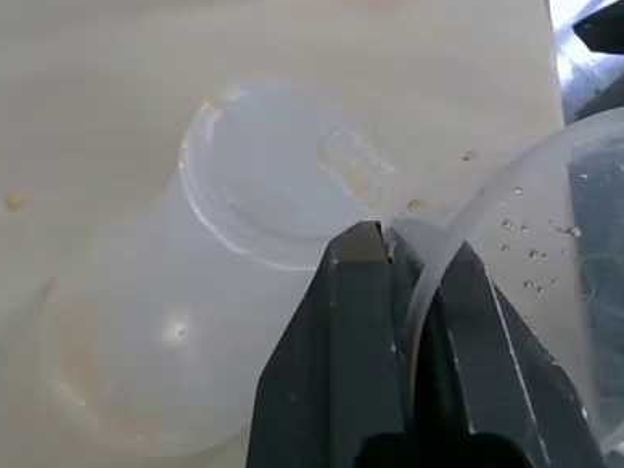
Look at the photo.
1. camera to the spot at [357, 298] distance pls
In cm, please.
6.9 cm
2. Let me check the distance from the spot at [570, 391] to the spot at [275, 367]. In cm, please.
3.0 cm
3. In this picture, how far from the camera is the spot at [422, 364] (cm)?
6.9 cm
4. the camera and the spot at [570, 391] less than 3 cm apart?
no
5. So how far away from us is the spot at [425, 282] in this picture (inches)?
2.9 in
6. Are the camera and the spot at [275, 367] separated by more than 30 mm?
yes
